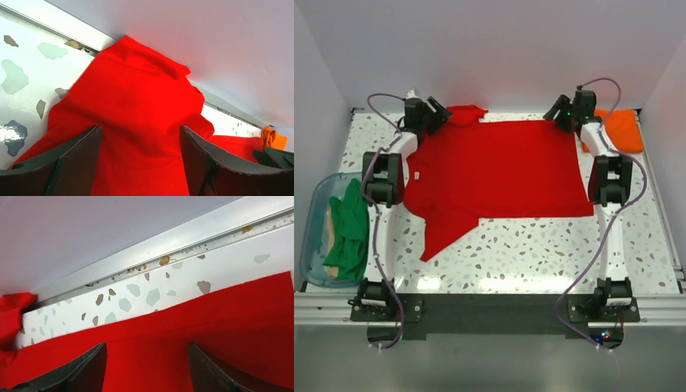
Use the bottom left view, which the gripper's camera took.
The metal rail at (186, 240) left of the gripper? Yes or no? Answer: No.
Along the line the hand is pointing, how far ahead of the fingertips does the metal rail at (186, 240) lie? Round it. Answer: 6 cm.
